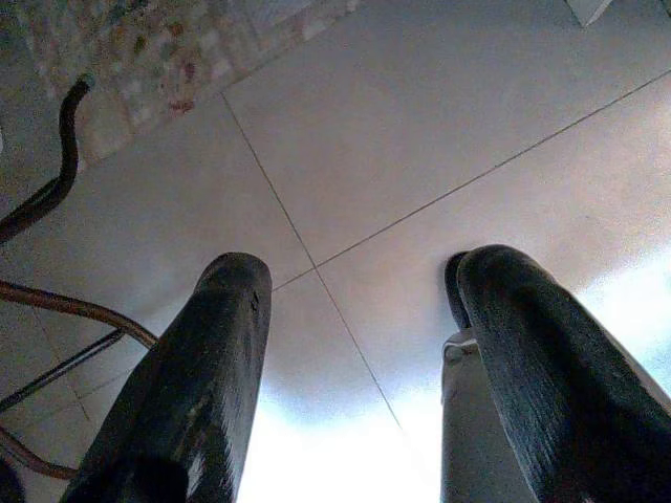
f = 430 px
The distance from the camera to the spot at pixel (572, 171) is 57.7 cm.
The spot at pixel (383, 238) appears at a camera distance of 63.5 cm.
The distance separating the spot at pixel (348, 158) and the spot at pixel (652, 140) is roughly 40.7 cm.
The estimated depth of the spot at pixel (348, 158) from the camera is 64.1 cm.
In camera coordinates, the spot at pixel (652, 140) has a depth of 55.5 cm.
Measured from the camera, the spot at pixel (650, 234) is 56.2 cm away.
